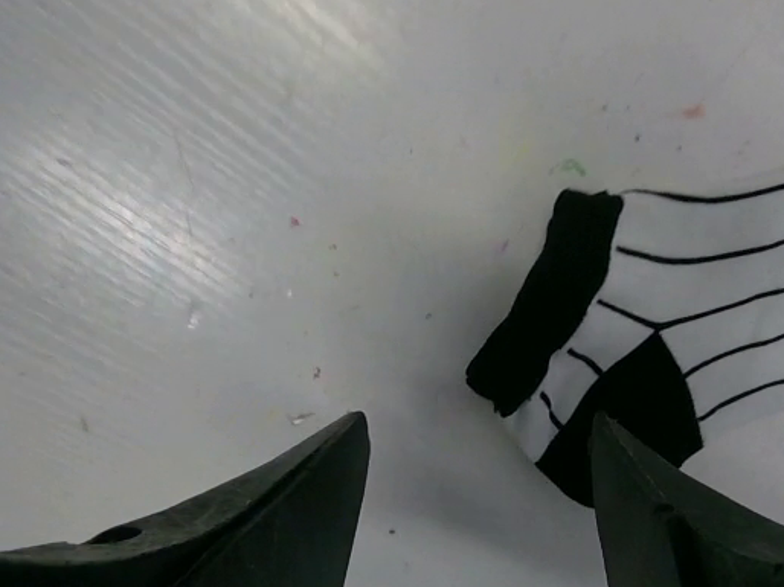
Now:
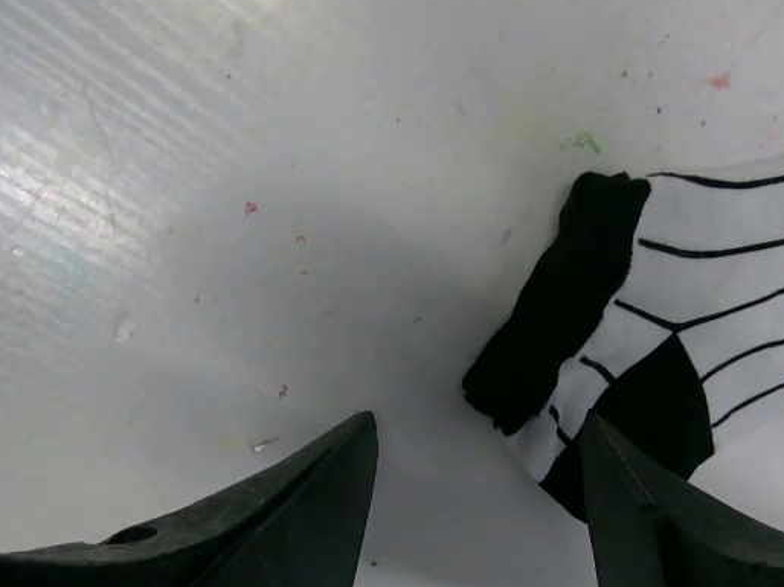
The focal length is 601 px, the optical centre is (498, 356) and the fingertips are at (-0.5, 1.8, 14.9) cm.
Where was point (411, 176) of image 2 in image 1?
[422, 195]
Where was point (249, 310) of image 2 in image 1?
[291, 304]
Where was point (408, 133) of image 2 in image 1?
[419, 161]
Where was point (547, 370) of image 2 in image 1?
[538, 361]
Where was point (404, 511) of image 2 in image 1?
[418, 485]
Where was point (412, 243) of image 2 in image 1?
[424, 251]
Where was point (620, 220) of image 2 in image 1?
[597, 230]
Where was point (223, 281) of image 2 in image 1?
[272, 280]
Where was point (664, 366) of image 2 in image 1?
[648, 361]
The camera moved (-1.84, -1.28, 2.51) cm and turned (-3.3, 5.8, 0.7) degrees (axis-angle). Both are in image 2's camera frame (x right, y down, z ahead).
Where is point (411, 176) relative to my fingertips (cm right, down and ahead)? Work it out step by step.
Match in image 1: (422, 195)
Lens distortion: small
Corrected for the turn = (422, 195) rotated by (3.3, -5.8, -0.7) degrees = (355, 155)
Shift in x = 355 − 411 = -56 px
Pixels from centre = 355 − 498 = -143 px
Depth = (focal length × move right − pixels from centre × move ahead) ÷ shift = (601 × (-1.84) − (-143) × 2.51) ÷ (-56) = (-1105.84 − (-358.93)) ÷ (-56) = -746.91 ÷ (-56) = 13.3 cm
Right of the camera = (x − centre x) × depth ÷ focal length = (411 − 498) × 13.3 ÷ 601 = -1.9 cm
Down from the camera = (y − centre y) × depth ÷ focal length = (176 − 356) × 13.3 ÷ 601 = -4.0 cm
Offset = (right, down, depth) − fingertips = (-1.9, -4.0, 13.3) − (-0.5, 1.8, 14.9) = (-1.4, -5.8, -1.6) cm
If I closed now, would that point be between the fingertips? no
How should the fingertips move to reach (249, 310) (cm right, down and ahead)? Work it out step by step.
Match in image 1: (291, 304)
Lens distortion: small
Corrected for the turn = (291, 304) rotated by (3.3, -5.8, -0.7) degrees = (218, 269)
Shift in y = 269 − 310 = -41 px
Pixels from centre = 269 − 356 = -87 px
Depth = (focal length × move down − pixels from centre × move ahead) ÷ shift = (601 × (-1.28) − (-87) × 2.51) ÷ (-41) = (-769.28 − (-218.37)) ÷ (-41) = -550.91 ÷ (-41) = 13.4 cm
Right of the camera = (x − centre x) × depth ÷ focal length = (249 − 498) × 13.4 ÷ 601 = -5.6 cm
Down from the camera = (y − centre y) × depth ÷ focal length = (310 − 356) × 13.4 ÷ 601 = -1.0 cm
Offset = (right, down, depth) − fingertips = (-5.6, -1.0, 13.4) − (-0.5, 1.8, 14.9) = (-5.1, -2.8, -1.5) cm
If I closed now, would that point be between the fingertips? no
